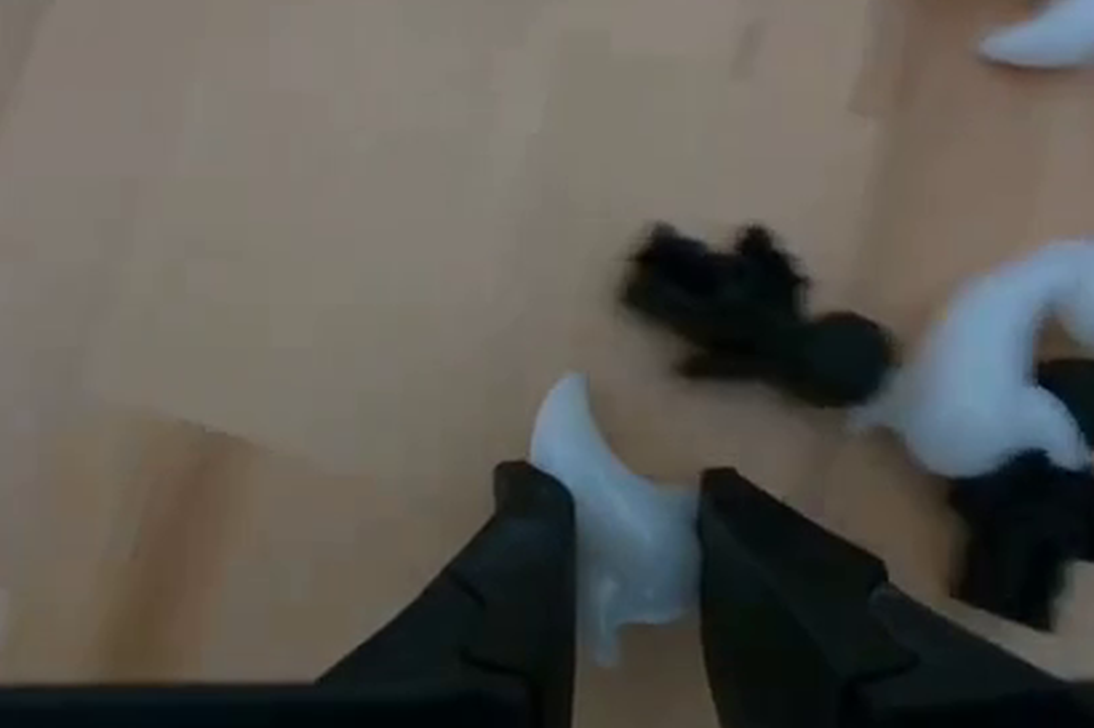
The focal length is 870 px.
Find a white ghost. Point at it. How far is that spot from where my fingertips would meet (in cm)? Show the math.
Where the fingertips would meet: pixel (654, 516), depth ≈ 11.0 cm
White ghost: pixel (969, 412), depth ≈ 10.8 cm
Ahead = object depth − fingertip depth = 10.8 − 11.0 = -0.2 cm
Right of the fingertips ≈ 3.9 cm
Down from the fingertips ≈ -1.3 cm
Total distance = √(ahead² + right² + down²) = √((-0.2)² + 3.9² + (-1.3)²) = 4.1 cm
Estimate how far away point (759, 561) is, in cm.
7.9
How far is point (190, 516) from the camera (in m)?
0.11
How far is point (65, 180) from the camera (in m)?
0.11
